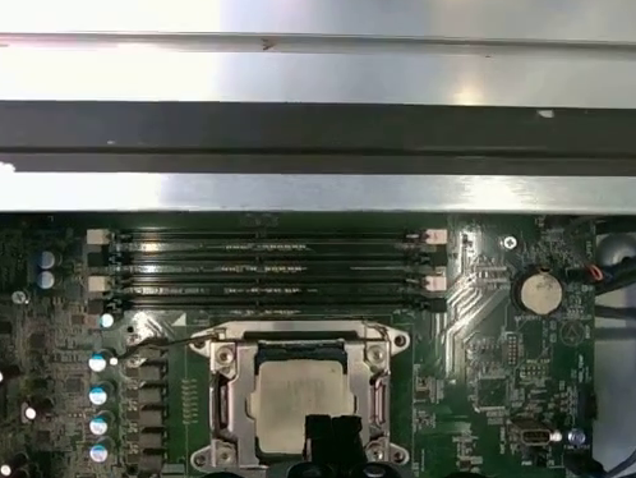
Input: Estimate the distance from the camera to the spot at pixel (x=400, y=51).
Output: 267 mm
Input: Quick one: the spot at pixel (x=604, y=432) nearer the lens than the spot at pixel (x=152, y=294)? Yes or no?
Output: no
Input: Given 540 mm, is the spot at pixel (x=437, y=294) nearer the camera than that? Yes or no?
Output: yes
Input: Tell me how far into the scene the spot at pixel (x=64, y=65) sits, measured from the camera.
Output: 253 mm
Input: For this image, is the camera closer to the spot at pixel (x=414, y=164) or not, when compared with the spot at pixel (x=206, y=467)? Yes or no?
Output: yes
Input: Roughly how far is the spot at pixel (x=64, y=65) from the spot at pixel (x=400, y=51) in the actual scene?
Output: 173 mm
